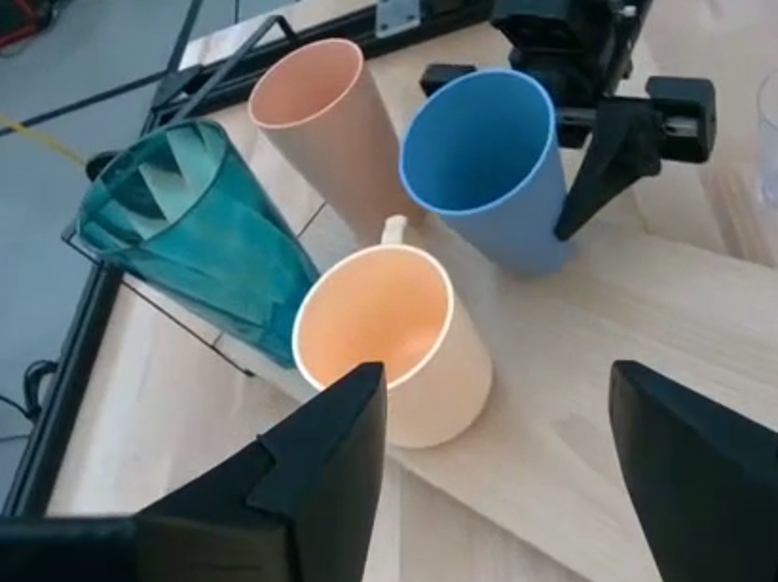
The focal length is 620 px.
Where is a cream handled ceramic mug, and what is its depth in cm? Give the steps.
Position in the image: (384, 315)
Edge pixels: (331, 270), (465, 428)
Apparent size = √((465 − 331)² + (428 − 270)²) = 207 px
Real size ≈ 11.0 cm
Depth = focal length × real size ÷ apparent size = 620 × 11.0 ÷ 207 = 32.9 cm
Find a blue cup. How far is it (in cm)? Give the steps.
Position in the image: (481, 163)
Edge pixels: (468, 74), (494, 262)
Apparent size = √((494 − 468)² + (262 − 74)²) = 190 px
Real size ≈ 10.1 cm
Depth = focal length × real size ÷ apparent size = 620 × 10.1 ÷ 190 = 33.0 cm
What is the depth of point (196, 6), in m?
2.927
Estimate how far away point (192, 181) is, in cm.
34.5
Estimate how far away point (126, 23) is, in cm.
314.8
